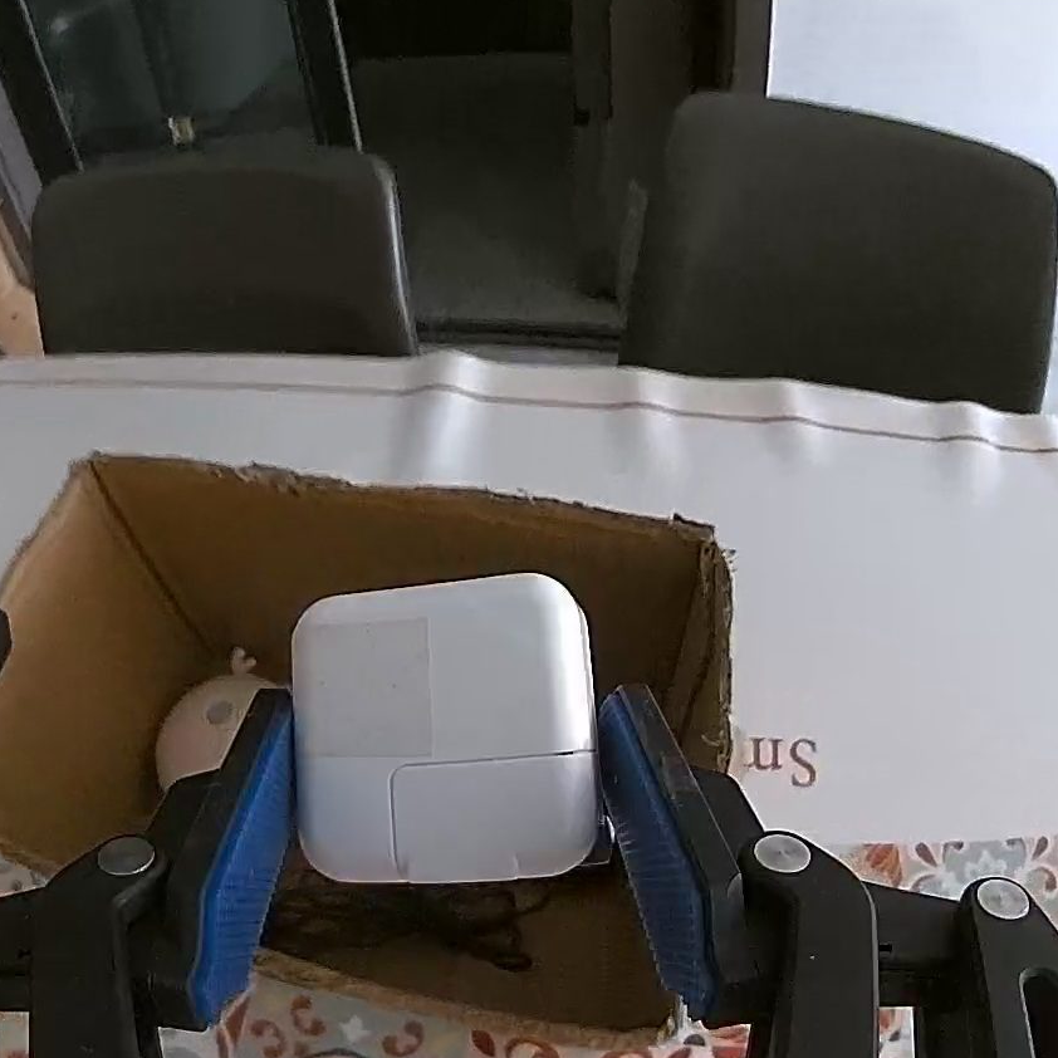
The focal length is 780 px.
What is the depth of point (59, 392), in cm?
55.8
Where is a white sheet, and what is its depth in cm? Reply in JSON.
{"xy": [1002, 574], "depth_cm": 35.9}
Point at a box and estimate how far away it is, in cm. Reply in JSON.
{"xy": [86, 599], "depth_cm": 28.1}
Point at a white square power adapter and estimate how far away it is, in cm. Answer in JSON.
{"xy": [442, 725], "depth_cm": 10.3}
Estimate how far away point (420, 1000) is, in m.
0.148
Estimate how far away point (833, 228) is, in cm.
55.1
